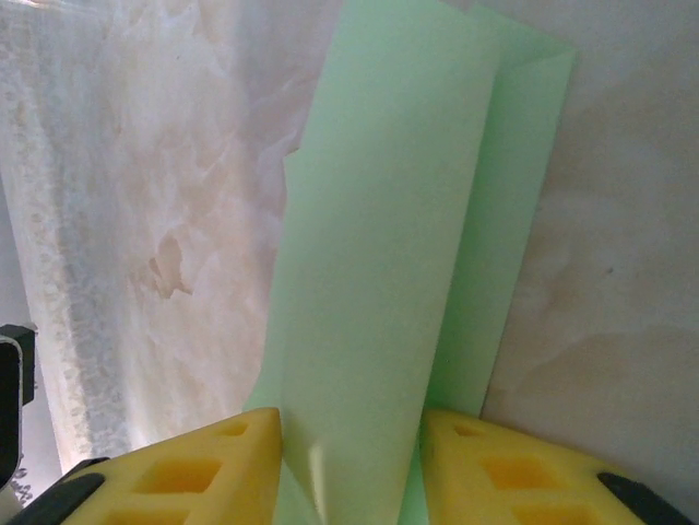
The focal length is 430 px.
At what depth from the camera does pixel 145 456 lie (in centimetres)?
6.9

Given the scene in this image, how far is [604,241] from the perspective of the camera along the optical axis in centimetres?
6.5

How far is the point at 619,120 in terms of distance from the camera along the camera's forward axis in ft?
0.200

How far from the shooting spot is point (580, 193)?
2.60 inches

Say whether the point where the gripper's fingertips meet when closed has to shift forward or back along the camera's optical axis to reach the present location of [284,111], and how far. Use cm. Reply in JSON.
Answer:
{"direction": "forward", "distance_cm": 2.1}

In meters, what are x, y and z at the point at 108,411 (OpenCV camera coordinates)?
(-0.183, 0.110, 0.324)

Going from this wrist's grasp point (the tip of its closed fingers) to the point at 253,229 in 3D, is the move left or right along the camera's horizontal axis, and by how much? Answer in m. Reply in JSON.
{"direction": "left", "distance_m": 0.031}

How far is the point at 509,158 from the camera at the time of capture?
0.073 m

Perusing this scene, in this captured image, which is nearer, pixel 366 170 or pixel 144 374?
pixel 366 170

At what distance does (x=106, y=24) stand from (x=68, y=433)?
474 millimetres

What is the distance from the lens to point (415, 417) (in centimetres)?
8.3

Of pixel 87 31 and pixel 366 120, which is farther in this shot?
pixel 87 31

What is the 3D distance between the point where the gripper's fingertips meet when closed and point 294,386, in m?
0.016

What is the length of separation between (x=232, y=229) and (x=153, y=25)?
0.295 feet

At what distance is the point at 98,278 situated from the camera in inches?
11.10

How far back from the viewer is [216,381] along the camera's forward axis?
0.569ft

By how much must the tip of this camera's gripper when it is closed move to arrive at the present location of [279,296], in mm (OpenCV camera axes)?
(-22, -26, 37)

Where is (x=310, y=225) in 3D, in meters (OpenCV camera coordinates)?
(-0.008, -0.009, 0.093)

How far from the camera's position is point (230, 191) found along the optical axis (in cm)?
14.2

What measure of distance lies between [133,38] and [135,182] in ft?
0.203

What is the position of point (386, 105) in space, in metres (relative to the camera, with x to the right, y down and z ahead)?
(0.007, -0.030, 0.080)

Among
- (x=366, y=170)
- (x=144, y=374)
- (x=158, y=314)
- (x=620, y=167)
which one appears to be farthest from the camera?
(x=144, y=374)

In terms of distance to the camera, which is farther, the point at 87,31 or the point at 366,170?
the point at 87,31

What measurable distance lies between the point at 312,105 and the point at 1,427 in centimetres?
11.9

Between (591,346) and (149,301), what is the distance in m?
0.204

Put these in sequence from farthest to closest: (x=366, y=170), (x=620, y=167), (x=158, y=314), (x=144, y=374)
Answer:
1. (x=144, y=374)
2. (x=158, y=314)
3. (x=366, y=170)
4. (x=620, y=167)

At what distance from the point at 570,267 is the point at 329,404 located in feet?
0.173
